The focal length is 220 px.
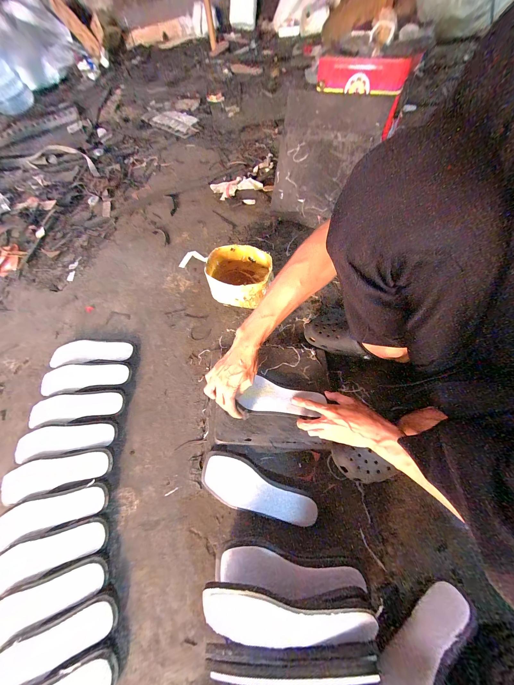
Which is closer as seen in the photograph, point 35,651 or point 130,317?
point 35,651

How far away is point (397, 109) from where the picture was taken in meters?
0.661

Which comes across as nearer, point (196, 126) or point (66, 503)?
point (66, 503)

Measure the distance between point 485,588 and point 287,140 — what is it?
1.263 m

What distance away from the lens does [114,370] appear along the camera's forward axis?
2.034ft

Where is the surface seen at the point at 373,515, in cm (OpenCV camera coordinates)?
(24.2, 36.1, 46.1)

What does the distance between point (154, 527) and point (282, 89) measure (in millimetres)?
2539

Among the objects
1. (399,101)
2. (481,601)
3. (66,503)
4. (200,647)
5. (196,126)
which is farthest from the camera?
(196,126)

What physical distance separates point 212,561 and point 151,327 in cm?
60.2

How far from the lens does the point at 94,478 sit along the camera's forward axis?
51.1 centimetres

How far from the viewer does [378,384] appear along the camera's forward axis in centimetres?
52.5

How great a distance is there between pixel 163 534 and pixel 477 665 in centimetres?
54.3

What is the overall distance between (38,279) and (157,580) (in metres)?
0.979

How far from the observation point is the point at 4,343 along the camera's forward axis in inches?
27.50

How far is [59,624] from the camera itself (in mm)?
409

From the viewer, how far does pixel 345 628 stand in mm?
328

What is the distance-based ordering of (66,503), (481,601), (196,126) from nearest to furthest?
(481,601)
(66,503)
(196,126)

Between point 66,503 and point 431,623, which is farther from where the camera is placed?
point 66,503

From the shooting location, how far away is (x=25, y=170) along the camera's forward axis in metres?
1.097

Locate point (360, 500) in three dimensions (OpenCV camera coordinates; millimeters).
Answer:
(222, 339, 474)

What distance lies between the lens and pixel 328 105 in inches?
26.12

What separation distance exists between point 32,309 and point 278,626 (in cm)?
103.6

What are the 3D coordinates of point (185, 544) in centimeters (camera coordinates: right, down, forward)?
(-15.0, 42.4, 46.4)
